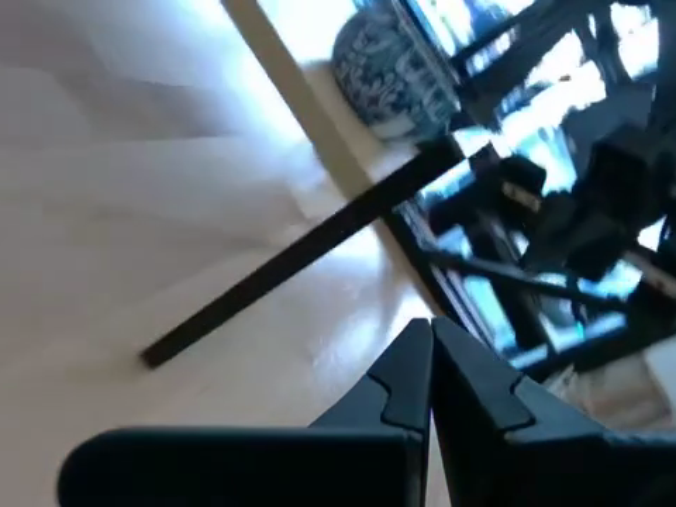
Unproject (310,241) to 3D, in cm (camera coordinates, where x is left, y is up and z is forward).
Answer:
(1.0, 0.5, 18.1)

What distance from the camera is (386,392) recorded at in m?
0.07

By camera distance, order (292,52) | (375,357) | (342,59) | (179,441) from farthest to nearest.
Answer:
(375,357) > (342,59) > (292,52) > (179,441)

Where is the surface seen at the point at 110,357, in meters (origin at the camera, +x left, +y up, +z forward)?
(0.103, -0.047, 0.219)

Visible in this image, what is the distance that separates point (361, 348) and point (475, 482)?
0.34m

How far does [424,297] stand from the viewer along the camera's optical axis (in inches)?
23.62

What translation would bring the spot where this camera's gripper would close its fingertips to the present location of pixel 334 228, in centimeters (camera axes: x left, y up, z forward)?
(2.2, 2.9, 6.8)

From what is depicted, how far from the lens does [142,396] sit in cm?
22.1

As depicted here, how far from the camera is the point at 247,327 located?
301 mm

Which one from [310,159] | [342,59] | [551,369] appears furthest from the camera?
[551,369]

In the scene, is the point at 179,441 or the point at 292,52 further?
the point at 292,52

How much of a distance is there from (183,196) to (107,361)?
133 mm

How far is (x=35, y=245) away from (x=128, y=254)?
4.5 centimetres

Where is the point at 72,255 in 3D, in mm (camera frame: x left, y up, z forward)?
(126, -1, 230)

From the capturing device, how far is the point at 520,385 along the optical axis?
68mm

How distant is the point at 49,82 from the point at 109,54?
0.07m

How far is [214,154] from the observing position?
0.37m

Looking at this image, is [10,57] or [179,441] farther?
[10,57]

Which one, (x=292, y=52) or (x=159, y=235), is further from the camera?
(x=159, y=235)

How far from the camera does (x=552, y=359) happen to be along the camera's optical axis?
58.5 cm

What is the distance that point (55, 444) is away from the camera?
18.3cm

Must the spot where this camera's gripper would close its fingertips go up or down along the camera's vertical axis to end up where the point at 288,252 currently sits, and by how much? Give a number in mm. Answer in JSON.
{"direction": "up", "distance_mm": 20}

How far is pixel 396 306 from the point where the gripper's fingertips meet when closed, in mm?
409

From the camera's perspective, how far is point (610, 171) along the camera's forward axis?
1.107ft

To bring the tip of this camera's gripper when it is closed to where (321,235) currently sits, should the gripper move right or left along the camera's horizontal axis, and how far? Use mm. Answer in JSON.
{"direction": "left", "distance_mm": 27}

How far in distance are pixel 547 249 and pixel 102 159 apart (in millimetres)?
314

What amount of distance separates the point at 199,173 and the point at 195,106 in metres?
0.08
